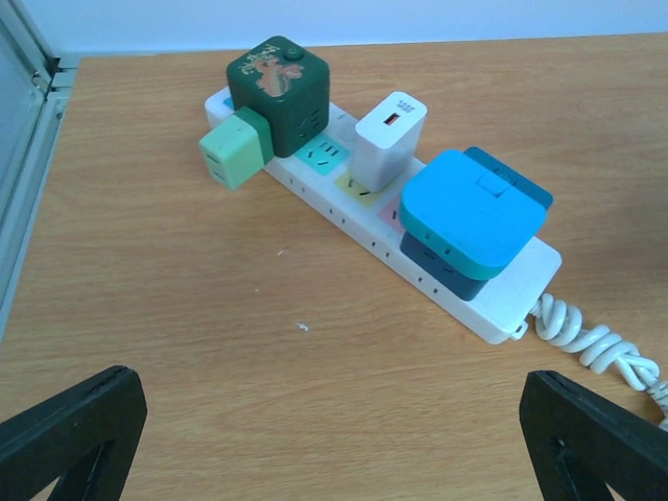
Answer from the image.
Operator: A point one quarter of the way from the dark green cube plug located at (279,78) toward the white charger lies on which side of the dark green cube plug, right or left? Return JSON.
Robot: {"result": "right"}
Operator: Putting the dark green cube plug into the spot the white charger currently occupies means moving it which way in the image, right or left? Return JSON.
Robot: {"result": "right"}
